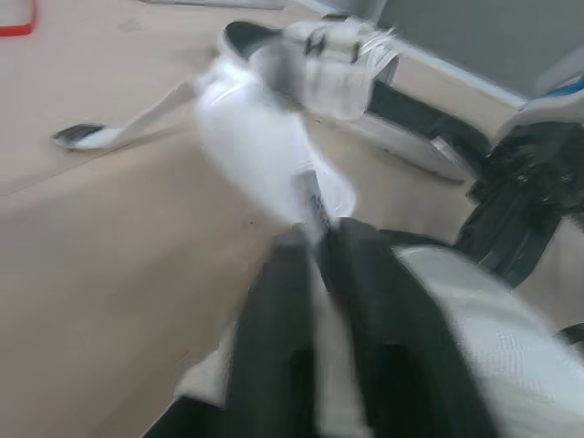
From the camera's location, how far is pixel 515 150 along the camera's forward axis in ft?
0.616

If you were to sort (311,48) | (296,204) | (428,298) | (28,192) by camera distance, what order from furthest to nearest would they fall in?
(311,48) → (28,192) → (296,204) → (428,298)

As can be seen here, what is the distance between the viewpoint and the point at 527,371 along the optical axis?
77mm

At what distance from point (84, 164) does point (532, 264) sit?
0.232m

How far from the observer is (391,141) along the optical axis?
0.281m

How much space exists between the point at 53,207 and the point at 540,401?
19.5cm

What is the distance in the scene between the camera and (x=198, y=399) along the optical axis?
62 millimetres

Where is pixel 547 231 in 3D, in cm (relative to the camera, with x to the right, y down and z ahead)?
(12.1, 0.7, 17.1)

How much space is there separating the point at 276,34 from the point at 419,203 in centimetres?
18.7

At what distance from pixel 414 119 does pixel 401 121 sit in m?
0.016

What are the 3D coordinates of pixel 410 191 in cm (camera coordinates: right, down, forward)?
(8.5, -1.9, 26.6)

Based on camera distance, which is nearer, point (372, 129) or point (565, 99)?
point (565, 99)

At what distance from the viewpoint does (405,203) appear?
0.252 metres

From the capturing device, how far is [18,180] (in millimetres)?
174

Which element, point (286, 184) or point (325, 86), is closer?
point (286, 184)

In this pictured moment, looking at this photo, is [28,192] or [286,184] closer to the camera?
[286,184]

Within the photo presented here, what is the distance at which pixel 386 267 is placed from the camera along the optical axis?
0.246 feet

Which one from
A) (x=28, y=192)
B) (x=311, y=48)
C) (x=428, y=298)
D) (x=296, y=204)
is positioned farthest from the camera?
(x=311, y=48)

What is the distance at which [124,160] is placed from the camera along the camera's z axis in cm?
20.2

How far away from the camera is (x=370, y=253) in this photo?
0.258ft

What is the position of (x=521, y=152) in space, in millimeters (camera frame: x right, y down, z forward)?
(116, -33, 182)

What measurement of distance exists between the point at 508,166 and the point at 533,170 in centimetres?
1.7

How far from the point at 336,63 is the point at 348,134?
5.7 cm
